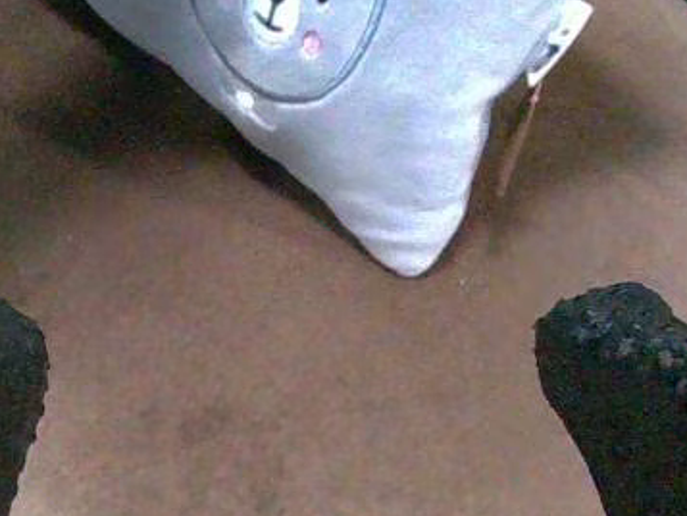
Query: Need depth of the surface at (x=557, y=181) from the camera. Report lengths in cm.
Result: 35.8
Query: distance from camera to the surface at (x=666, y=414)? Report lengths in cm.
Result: 8.2
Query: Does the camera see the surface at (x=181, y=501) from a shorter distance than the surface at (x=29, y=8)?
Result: yep
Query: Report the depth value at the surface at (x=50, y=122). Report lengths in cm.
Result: 30.7
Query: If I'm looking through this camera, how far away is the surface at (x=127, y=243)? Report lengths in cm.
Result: 28.6
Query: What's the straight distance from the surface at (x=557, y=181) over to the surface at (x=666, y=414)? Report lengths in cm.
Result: 28.7
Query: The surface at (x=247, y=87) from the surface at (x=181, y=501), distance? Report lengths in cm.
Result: 13.9
